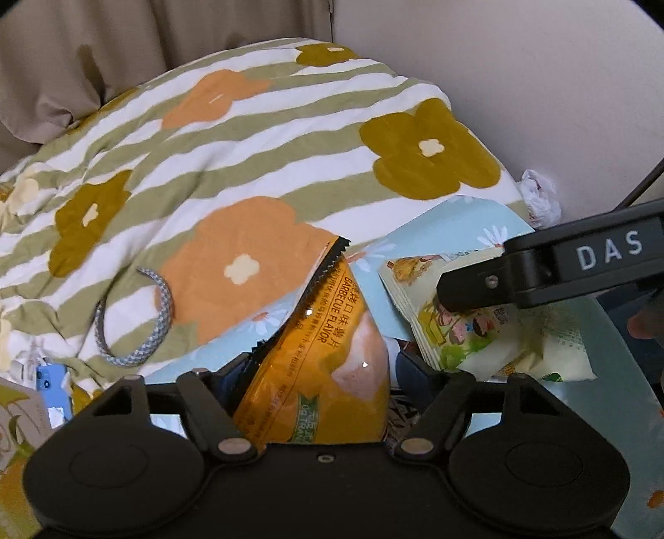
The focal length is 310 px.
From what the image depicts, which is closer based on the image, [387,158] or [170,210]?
[170,210]

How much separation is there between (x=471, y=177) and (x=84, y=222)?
75.1cm

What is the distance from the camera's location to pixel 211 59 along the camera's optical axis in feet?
2.344

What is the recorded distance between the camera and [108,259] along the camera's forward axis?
1.348ft

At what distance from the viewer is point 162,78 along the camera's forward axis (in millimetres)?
681

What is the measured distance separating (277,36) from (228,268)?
1.049 m

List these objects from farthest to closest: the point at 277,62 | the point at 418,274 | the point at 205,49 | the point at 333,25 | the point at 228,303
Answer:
1. the point at 333,25
2. the point at 205,49
3. the point at 277,62
4. the point at 228,303
5. the point at 418,274

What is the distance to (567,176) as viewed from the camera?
1.770ft

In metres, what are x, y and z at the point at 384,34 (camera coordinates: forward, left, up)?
(0.757, -0.193, 0.839)

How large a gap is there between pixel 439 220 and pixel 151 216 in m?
0.439

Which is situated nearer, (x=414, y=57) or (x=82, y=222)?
(x=82, y=222)

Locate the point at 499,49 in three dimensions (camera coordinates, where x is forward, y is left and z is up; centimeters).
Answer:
(49.1, -42.0, 57.8)

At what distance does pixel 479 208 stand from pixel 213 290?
13.32 inches

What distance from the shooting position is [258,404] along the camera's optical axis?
109 millimetres

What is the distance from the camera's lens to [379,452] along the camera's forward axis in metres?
0.061

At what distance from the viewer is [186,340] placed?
37.5 centimetres

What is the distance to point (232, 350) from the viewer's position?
0.190m

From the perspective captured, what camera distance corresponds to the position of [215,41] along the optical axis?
80.6cm

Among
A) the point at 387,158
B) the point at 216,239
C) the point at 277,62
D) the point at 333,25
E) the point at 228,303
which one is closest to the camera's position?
the point at 228,303

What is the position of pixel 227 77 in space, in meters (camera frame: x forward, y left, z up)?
(0.636, 0.256, 0.543)

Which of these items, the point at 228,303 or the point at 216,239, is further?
the point at 216,239

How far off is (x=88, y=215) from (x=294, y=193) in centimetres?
42.7

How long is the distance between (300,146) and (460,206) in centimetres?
37.7
